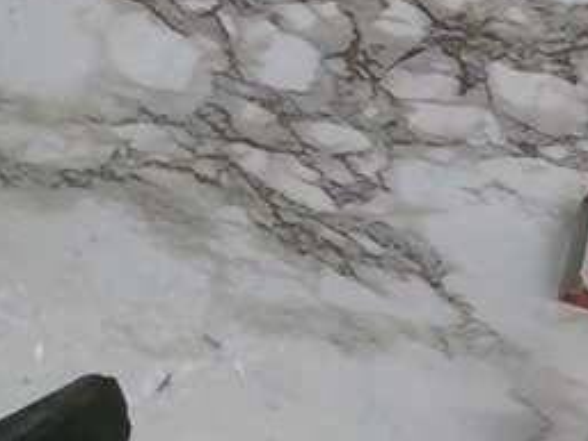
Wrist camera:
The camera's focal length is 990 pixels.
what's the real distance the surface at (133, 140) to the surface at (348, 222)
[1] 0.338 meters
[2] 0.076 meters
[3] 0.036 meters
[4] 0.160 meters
2

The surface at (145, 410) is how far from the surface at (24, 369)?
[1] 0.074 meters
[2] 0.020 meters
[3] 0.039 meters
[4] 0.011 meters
3

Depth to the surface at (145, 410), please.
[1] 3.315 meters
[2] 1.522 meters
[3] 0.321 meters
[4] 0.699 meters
3

